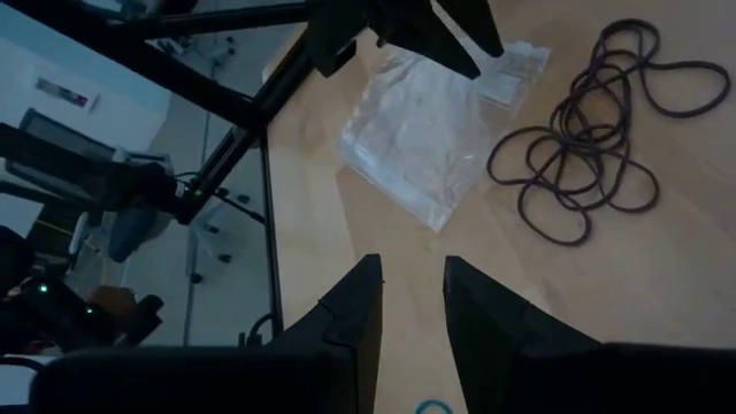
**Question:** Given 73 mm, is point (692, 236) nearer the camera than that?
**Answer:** no

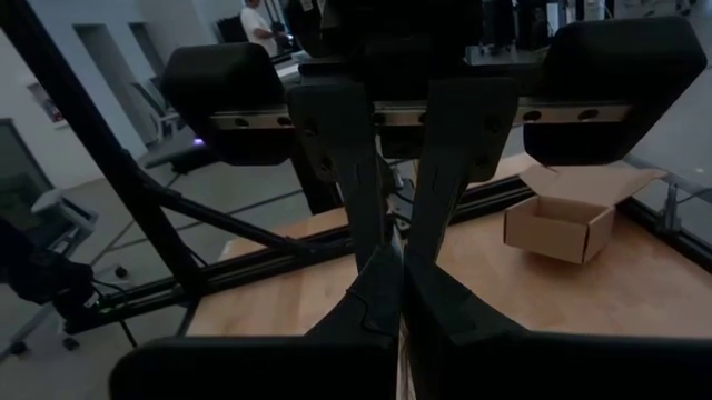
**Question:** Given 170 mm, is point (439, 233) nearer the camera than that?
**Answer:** yes

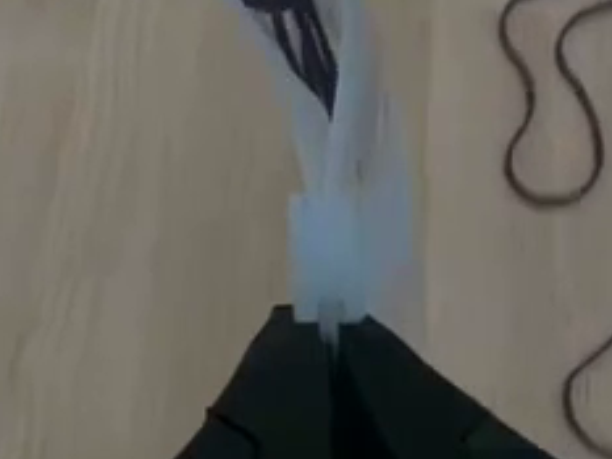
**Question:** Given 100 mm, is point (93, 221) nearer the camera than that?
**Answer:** no

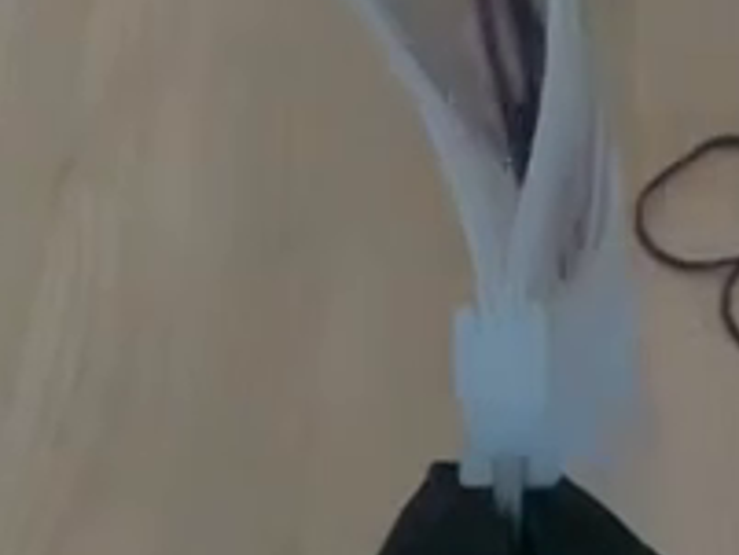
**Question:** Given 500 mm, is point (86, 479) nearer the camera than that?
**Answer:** yes

